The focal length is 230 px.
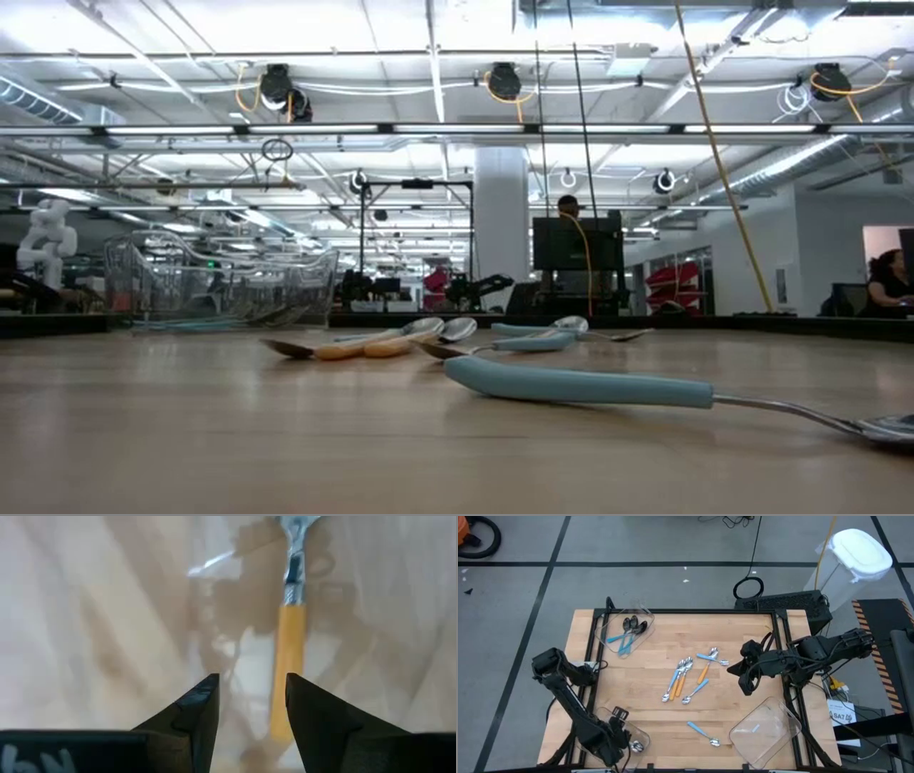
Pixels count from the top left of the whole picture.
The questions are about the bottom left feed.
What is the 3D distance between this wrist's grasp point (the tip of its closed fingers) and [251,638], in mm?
43

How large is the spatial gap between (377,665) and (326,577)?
0.067 m

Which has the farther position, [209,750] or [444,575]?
[444,575]

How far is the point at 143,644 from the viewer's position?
0.155 meters

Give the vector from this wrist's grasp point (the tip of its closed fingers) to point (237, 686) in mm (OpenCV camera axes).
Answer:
(-5, 9, 50)

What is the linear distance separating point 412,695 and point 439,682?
0.66 inches

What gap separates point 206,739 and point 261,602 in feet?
0.282

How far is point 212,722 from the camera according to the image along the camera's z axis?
0.278 ft

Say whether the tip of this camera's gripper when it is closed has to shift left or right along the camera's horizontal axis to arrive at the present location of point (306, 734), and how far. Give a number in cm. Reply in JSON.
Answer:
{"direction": "right", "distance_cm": 1.8}

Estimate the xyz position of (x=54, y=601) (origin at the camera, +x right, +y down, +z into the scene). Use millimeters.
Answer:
(-116, -30, 150)

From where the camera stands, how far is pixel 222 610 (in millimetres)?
141

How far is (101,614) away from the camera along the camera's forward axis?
5.91 inches

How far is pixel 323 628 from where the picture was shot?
13.8cm

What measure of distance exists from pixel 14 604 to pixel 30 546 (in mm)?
44

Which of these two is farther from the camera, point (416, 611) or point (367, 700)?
point (367, 700)

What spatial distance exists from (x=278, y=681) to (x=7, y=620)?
0.625ft

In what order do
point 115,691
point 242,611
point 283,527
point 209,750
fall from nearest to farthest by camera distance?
point 209,750, point 283,527, point 242,611, point 115,691

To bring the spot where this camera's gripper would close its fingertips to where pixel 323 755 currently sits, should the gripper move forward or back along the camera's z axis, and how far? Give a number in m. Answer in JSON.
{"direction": "back", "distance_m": 0.038}

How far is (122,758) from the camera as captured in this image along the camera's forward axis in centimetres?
3.6

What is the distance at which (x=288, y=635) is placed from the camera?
135mm

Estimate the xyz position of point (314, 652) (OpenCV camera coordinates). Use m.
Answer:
(0.053, 0.003, 0.144)

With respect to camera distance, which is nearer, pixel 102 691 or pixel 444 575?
pixel 444 575

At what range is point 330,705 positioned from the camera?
7.3 cm

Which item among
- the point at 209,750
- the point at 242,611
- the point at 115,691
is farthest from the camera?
the point at 115,691

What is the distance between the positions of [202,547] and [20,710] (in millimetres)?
202

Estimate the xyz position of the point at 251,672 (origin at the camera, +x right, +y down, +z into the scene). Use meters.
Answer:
(0.014, 0.017, 0.154)

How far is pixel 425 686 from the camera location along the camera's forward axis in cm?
14.6
